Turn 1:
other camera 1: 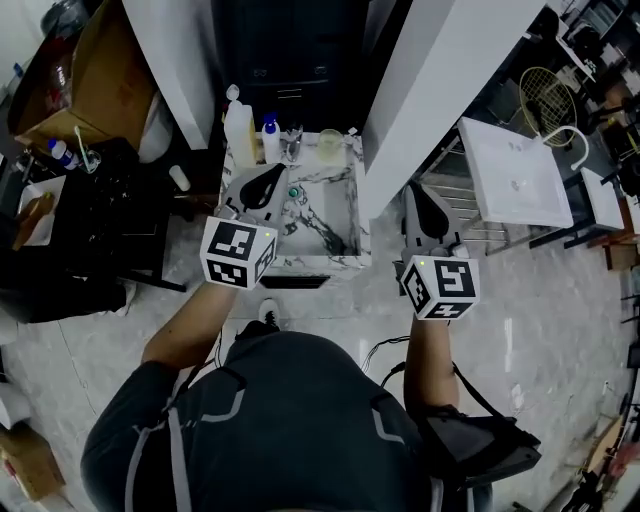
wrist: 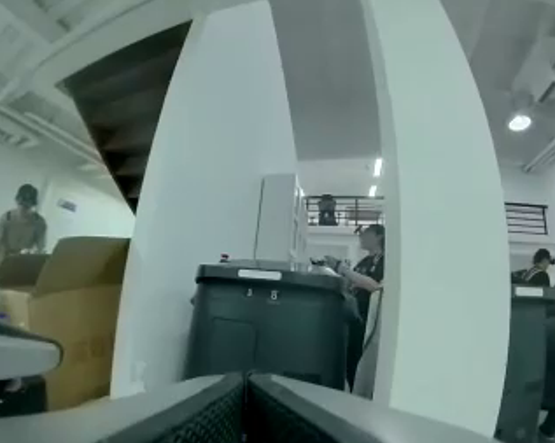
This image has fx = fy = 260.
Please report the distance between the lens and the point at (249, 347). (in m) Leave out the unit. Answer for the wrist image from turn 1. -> 0.76
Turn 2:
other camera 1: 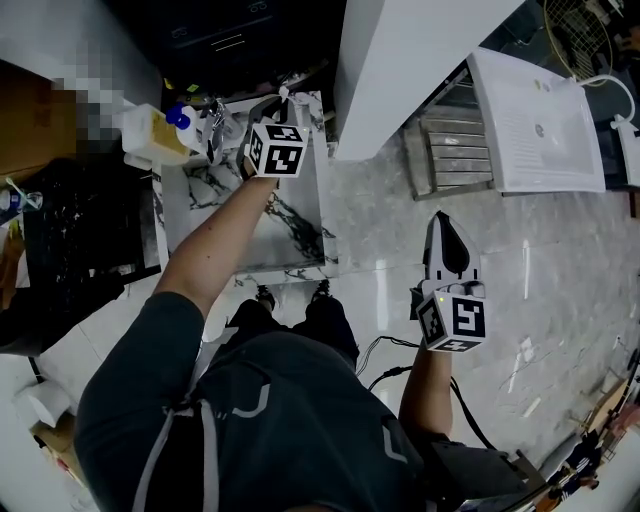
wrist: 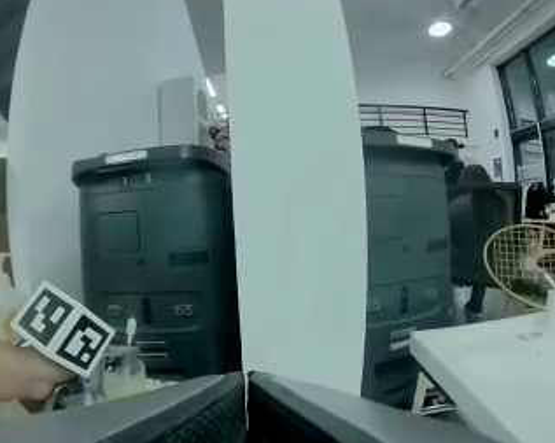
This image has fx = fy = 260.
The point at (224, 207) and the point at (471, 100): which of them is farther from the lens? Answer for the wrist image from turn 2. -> point at (471, 100)
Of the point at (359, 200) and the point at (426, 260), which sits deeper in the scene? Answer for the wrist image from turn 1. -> point at (359, 200)
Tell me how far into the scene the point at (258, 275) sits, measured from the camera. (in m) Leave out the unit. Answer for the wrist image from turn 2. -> 0.41
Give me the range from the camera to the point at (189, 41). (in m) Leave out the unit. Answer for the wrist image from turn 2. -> 2.46
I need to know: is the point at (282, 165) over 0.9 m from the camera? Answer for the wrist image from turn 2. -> No.
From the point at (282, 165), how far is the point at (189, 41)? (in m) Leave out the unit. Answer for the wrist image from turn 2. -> 2.92
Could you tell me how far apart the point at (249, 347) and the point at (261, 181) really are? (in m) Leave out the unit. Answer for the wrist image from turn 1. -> 1.52
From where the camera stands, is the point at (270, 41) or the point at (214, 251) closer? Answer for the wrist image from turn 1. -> point at (214, 251)
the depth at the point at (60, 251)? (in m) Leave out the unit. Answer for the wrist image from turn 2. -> 0.81
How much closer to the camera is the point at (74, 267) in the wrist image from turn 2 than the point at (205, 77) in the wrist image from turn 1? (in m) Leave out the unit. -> 0.32
